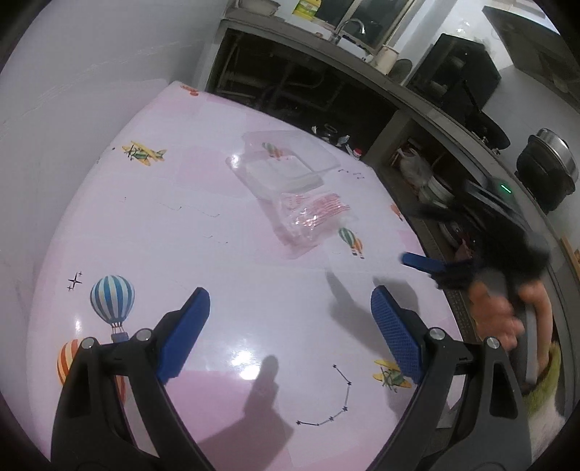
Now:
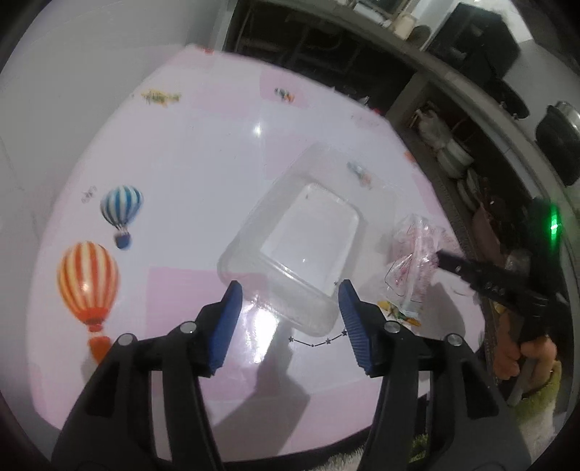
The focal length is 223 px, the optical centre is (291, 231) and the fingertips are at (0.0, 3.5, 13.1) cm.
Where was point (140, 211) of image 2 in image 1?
[133, 307]
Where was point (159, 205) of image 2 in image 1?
[149, 299]
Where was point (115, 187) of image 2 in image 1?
[103, 277]
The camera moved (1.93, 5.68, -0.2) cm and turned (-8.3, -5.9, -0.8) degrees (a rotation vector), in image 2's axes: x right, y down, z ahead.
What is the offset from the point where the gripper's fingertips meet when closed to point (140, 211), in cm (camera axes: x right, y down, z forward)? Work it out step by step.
Match in image 1: (133, 307)
Lens distortion: too large to triangulate
Depth ≈ 16.2 cm
Right of the camera ≈ -13.2 cm
Down from the camera ≈ -1.7 cm
Offset = (right, down, depth) − fingertips = (-13.2, -1.7, 16.2) − (0.0, 3.5, 13.1) = (-13.2, -5.2, 3.1) cm
Between the fingers? no
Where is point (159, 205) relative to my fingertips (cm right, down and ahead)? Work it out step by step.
Match in image 1: (149, 299)
Lens distortion: too large to triangulate
Depth ≈ 17.2 cm
Right of the camera ≈ -11.7 cm
Down from the camera ≈ -2.3 cm
Offset = (right, down, depth) − fingertips = (-11.7, -2.3, 17.2) − (0.0, 3.5, 13.1) = (-11.7, -5.8, 4.1) cm
Between the fingers? no
